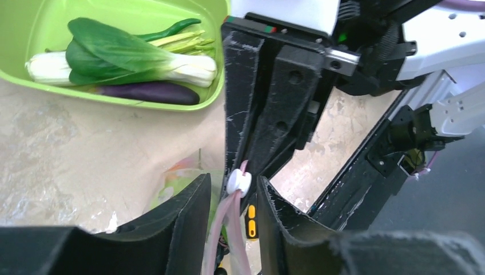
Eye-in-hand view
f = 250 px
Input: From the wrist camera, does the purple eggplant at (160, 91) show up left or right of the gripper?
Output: left
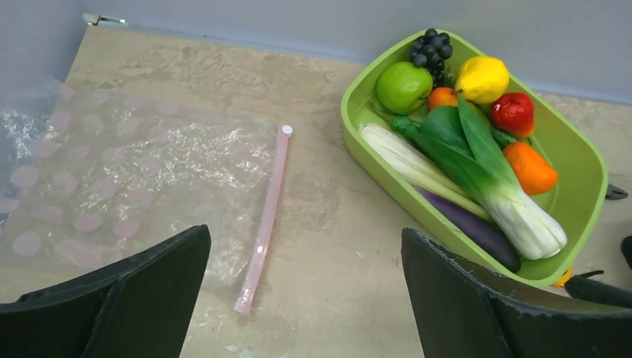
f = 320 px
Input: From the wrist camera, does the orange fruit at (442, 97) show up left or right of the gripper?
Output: right
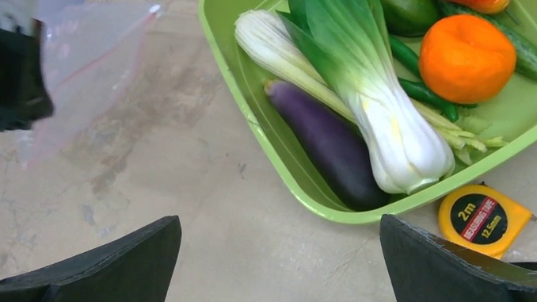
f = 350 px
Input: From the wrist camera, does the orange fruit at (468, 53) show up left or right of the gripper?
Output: right
